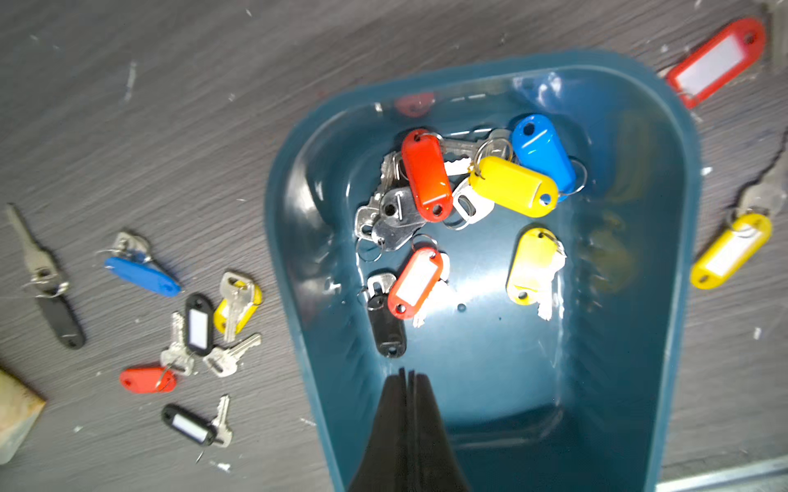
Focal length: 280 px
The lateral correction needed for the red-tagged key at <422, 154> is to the right.
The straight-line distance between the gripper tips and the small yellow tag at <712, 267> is 8 in.
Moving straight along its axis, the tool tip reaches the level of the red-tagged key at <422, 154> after 3 in.
